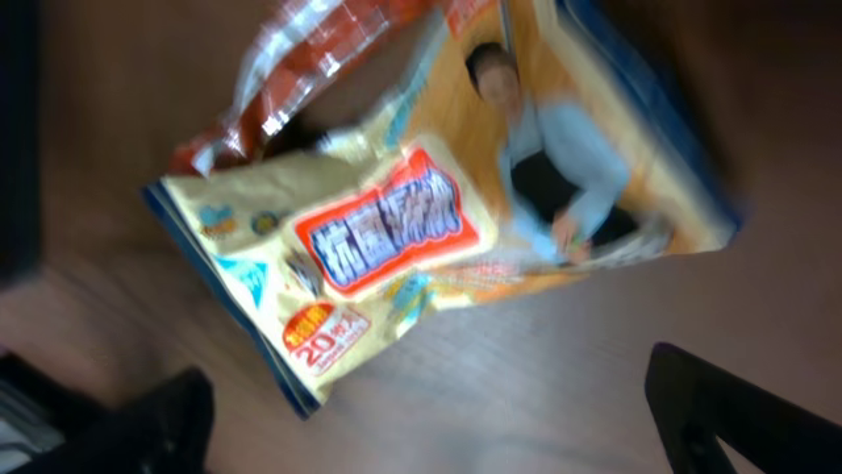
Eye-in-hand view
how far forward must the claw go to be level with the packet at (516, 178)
Approximately 0.064 m.
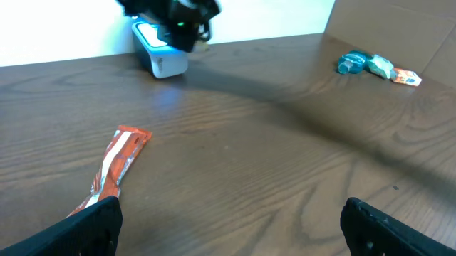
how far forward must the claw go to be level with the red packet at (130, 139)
Approximately 0.241 m.
